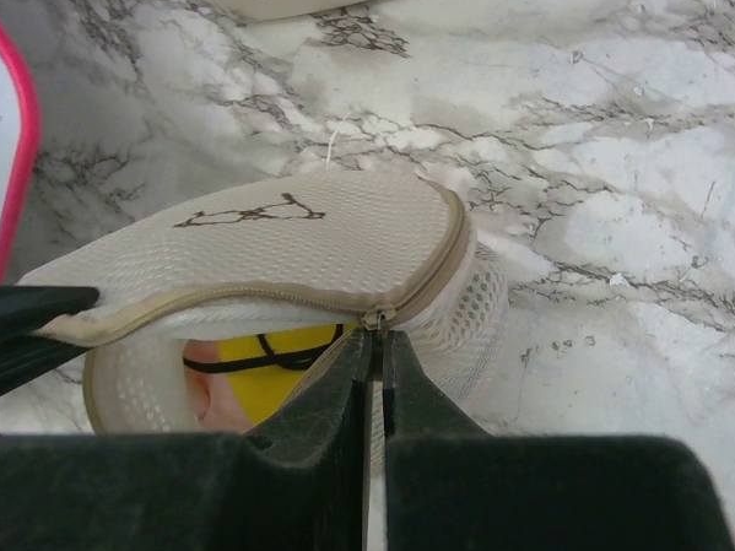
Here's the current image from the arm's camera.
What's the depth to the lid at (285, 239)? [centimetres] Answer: 18.2 cm.
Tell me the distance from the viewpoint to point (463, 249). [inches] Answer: 7.1 in.
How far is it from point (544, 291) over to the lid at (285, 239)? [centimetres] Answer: 17.5 cm.
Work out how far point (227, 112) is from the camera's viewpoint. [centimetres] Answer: 37.5 cm.
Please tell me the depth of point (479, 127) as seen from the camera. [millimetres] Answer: 319 mm.
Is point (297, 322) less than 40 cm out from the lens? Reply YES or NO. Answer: YES.
